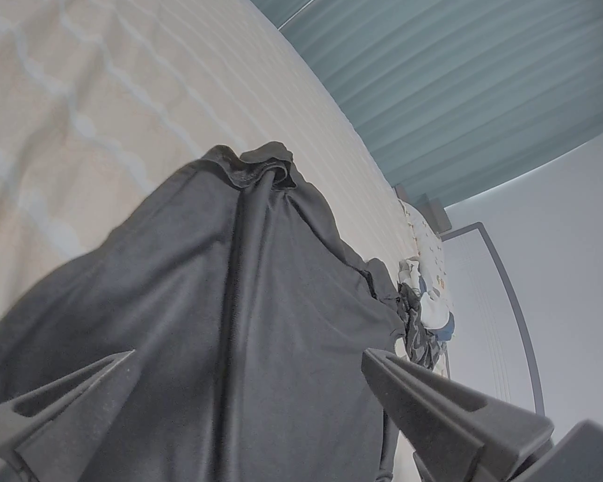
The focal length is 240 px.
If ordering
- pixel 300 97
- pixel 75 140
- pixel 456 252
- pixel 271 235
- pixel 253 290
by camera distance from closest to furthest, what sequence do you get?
1. pixel 75 140
2. pixel 253 290
3. pixel 271 235
4. pixel 300 97
5. pixel 456 252

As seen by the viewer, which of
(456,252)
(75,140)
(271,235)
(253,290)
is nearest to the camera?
(75,140)

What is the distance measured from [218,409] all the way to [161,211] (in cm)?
14.9

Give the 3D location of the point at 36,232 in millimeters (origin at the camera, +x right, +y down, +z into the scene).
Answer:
(-142, -4, 83)

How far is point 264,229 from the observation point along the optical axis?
25.7 cm

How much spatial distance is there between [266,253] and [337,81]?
1.494m

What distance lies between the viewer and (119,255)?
12.1 cm

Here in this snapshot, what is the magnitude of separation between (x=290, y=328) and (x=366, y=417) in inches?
8.19

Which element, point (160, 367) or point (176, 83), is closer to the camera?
point (160, 367)

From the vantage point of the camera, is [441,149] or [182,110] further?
[441,149]

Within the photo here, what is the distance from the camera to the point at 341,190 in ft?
1.815

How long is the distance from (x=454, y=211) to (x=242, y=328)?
201.5 cm

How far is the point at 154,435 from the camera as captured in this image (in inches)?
3.86

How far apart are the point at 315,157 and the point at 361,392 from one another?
0.427 m

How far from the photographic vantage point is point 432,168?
1.660m

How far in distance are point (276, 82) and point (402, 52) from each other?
1179 mm

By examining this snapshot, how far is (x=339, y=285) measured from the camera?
14.25 inches

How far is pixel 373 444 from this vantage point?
298mm

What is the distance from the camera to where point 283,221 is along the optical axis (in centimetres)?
29.1

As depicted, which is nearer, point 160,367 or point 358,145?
point 160,367

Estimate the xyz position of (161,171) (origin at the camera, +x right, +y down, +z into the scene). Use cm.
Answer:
(-11.2, -5.8, 17.1)

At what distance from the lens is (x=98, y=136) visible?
129mm

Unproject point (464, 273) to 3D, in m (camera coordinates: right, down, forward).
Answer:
(0.996, 0.192, 1.367)
